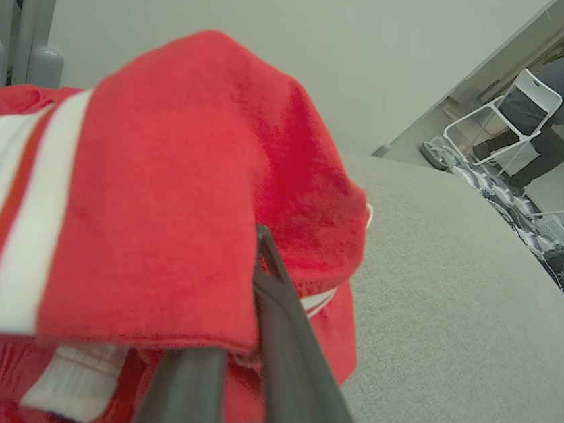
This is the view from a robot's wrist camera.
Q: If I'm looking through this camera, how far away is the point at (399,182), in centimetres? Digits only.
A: 54.9
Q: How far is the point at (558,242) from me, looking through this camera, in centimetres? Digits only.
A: 245.5
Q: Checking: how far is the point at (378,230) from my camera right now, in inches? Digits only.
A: 15.4
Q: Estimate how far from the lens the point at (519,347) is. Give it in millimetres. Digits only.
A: 432
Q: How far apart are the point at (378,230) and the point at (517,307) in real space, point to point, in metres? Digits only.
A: 0.273
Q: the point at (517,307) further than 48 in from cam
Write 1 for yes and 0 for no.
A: 0
